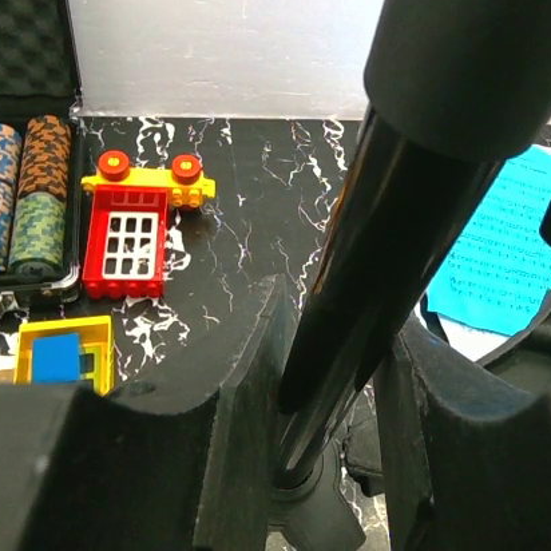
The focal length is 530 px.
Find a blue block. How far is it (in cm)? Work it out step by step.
Location: (56, 364)
Endpoints: (32, 357), (79, 357)
Apparent size = 79 − 32 = 47 px
Physical size ≈ 3.3 cm
Distance from the camera = focal length × physical size / apparent size = 530 × 3.3 / 47 = 37.2 cm
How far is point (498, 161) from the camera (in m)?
0.067
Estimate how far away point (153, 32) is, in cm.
53.6
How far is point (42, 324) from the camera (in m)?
0.396
